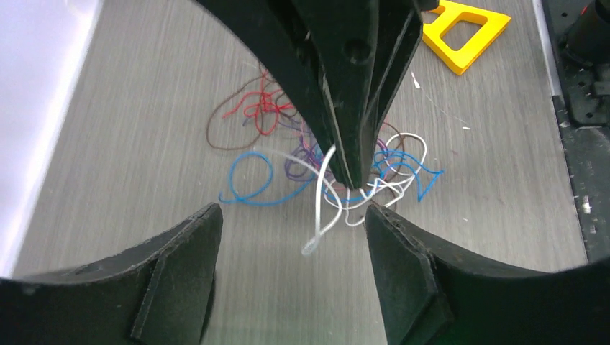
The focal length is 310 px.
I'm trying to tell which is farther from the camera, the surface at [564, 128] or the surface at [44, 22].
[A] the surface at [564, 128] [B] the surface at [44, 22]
[B]
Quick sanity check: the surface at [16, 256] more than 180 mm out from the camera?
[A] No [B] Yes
[B]
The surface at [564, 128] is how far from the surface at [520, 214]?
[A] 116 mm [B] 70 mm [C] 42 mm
[A]
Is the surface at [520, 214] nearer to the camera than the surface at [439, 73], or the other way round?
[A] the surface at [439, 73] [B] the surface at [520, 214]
[B]
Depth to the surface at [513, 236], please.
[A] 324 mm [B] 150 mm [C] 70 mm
[A]
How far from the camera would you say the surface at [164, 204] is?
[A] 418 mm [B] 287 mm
[A]
